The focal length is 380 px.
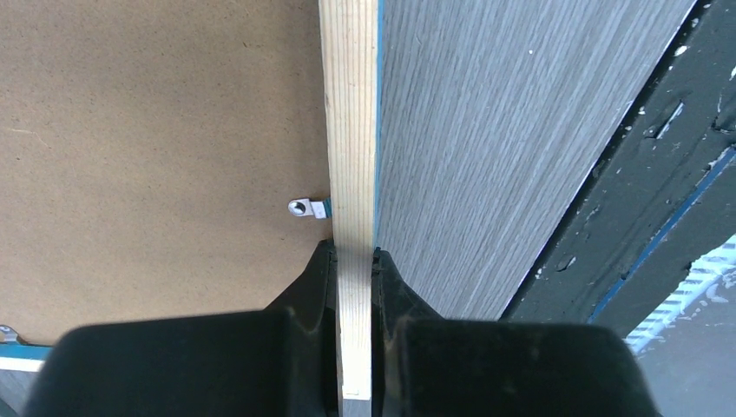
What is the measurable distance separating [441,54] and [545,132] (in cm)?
6.7

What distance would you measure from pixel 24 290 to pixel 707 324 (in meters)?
0.48

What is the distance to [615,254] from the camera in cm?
23.5

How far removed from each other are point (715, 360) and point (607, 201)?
246 millimetres

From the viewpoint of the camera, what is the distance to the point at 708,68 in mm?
163

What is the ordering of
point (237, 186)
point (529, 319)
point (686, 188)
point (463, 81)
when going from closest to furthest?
1. point (463, 81)
2. point (237, 186)
3. point (686, 188)
4. point (529, 319)

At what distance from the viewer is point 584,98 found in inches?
6.68

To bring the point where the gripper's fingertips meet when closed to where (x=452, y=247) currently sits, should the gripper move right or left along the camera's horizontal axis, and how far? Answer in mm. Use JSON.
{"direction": "right", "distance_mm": 54}

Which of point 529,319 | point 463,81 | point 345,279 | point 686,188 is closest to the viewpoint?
point 345,279

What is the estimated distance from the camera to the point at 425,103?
168 millimetres

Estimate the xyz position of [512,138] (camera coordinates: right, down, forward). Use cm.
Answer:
(7.0, -3.4, 18.1)

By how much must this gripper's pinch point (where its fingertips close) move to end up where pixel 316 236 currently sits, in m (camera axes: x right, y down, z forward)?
(-0.025, -0.003, 0.056)

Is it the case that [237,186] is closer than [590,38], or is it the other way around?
[590,38]

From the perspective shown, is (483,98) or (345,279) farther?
(483,98)

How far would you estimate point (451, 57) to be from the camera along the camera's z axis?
0.510ft

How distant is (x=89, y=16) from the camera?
0.14 meters

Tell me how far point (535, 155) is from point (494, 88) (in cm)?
4.6

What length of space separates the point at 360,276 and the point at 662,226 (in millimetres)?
197

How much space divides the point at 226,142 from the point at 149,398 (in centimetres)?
15.1

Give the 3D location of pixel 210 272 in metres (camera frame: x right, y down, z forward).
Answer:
(-0.093, 0.037, 0.220)

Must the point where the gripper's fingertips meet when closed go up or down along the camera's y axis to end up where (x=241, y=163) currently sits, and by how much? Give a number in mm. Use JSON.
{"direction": "up", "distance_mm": 40}

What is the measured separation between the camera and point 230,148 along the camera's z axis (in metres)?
0.17

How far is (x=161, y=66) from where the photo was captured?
0.14 metres

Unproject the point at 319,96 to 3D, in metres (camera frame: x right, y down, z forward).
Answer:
(-0.020, -0.047, 0.155)

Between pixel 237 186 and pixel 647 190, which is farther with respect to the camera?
pixel 647 190

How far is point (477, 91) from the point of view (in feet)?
0.54

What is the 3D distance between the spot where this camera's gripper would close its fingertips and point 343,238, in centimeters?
2.3
